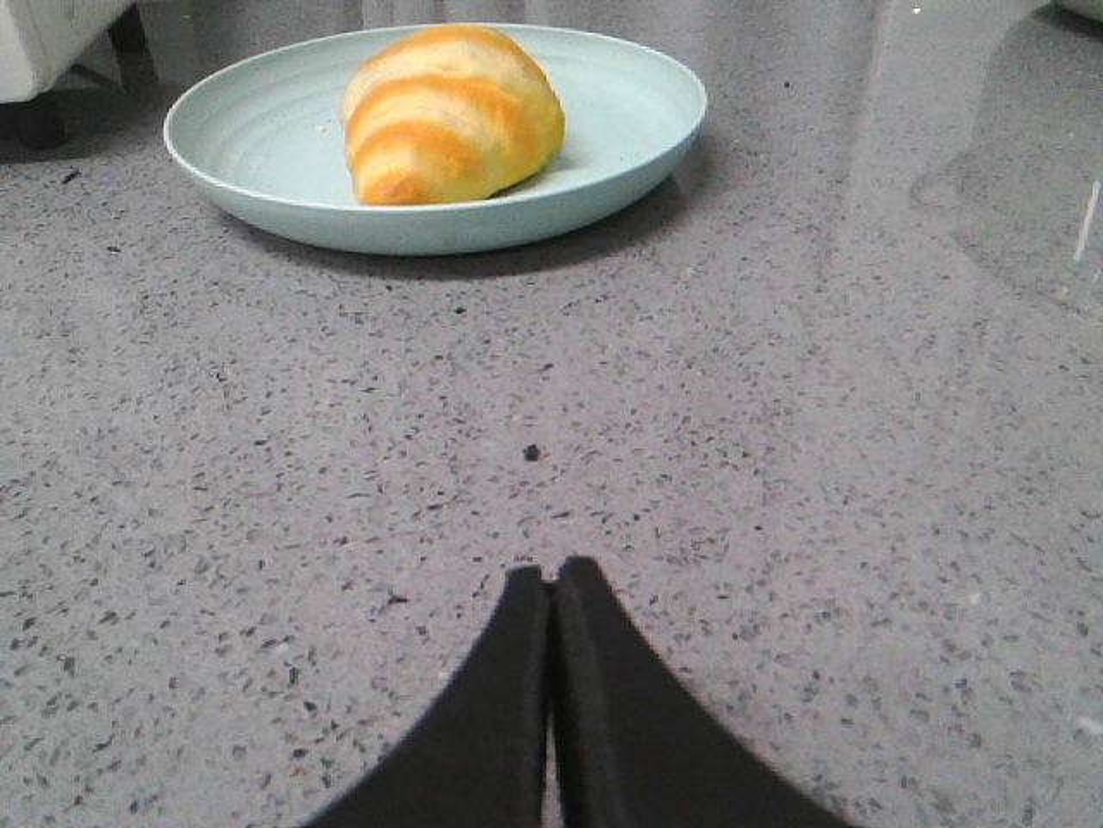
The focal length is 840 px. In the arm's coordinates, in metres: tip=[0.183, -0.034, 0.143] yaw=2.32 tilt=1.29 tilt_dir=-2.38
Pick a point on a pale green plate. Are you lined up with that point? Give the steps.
Pale green plate: at (623, 147)
Spot straight below the gripper: (575, 772)
Error right in the picture ≈ 0.030 m
Error up in the picture ≈ 0.260 m
Picture right, in the arm's axes = (cos(yaw), sin(yaw)) = (cos(2.32), sin(2.32)) = (-0.681, 0.732)
Picture up, in the arm's axes = (-sin(yaw), cos(yaw)) = (-0.732, -0.681)
Move = error right · picture right + error up · picture up = 0.030 · (-0.681, 0.732) + 0.260 · (-0.732, -0.681) = (-0.211, -0.155) m
Goal = tip + move = (0.183, -0.034) + (-0.211, -0.155) = (-0.028, -0.189) m
Length of the move = √((-0.211)² + (-0.155)²) = 0.262 m
Lined up (within 0.02 m)? 0.262 ≥ 0.02, so no
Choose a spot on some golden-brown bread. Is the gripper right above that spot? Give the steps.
Golden-brown bread: at (452, 112)
Spot straight below the gripper: (575, 772)
Error right in the picture ≈ -0.031 m
Error up in the picture ≈ 0.213 m
Picture right, in the arm's axes = (cos(yaw), sin(yaw)) = (cos(2.32), sin(2.32)) = (-0.681, 0.732)
Picture up, in the arm's axes = (-sin(yaw), cos(yaw)) = (-0.732, -0.681)
Move = error right · picture right + error up · picture up = -0.031 · (-0.681, 0.732) + 0.213 · (-0.732, -0.681) = (-0.135, -0.168) m
Goal = tip + move = (0.183, -0.034) + (-0.135, -0.168) = (0.048, -0.202) m
Length of the move = √((-0.135)² + (-0.168)²) = 0.216 m
Lined up (within 0.02 m)? 0.216 ≥ 0.02, so no
